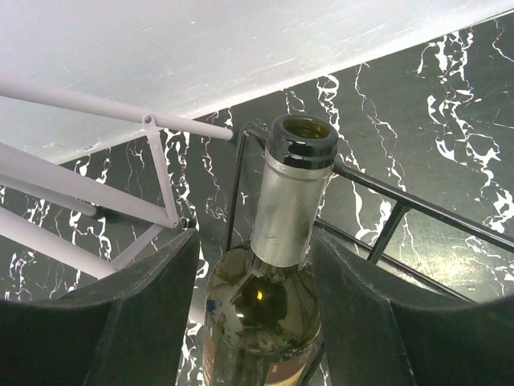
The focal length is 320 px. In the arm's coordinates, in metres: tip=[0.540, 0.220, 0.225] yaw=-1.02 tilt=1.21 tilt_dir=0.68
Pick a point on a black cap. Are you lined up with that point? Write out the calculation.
Black cap: pixel (302, 141)
Where the gripper would land if it went straight down: (254, 238)
Error right in the picture ~ 0.032 m
Error up in the picture ~ 0.027 m
Picture right, in the arm's axes = (cos(yaw), sin(yaw)) = (cos(-1.02), sin(-1.02)) = (0.523, -0.852)
Picture up, in the arm's axes = (-sin(yaw), cos(yaw)) = (0.852, 0.523)
Move = error right * picture right + error up * picture up = 0.032 * (0.523, -0.852) + 0.027 * (0.852, 0.523) = (0.040, -0.013) m
New position = tip + move = (0.540, 0.220) + (0.040, -0.013) = (0.580, 0.207) m
Distance to move = sqrt(0.040**2 + (-0.013)**2) = 0.042 m
Lined up (within 0.02 m)? 0.042 >= 0.02, so no
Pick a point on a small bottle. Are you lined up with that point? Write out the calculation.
Small bottle: pixel (263, 323)
Where the gripper would land if it went straight down: (254, 238)
Error right in the picture ~ -0.004 m
Error up in the picture ~ -0.040 m
Picture right, in the arm's axes = (cos(yaw), sin(yaw)) = (cos(-1.02), sin(-1.02)) = (0.523, -0.852)
Picture up, in the arm's axes = (-sin(yaw), cos(yaw)) = (0.852, 0.523)
Move = error right * picture right + error up * picture up = -0.004 * (0.523, -0.852) + (-0.040) * (0.852, 0.523) = (-0.036, -0.018) m
New position = tip + move = (0.540, 0.220) + (-0.036, -0.018) = (0.504, 0.202) m
Distance to move = sqrt((-0.036)**2 + (-0.018)**2) = 0.040 m
Lined up (within 0.02 m)? 0.040 >= 0.02, so no
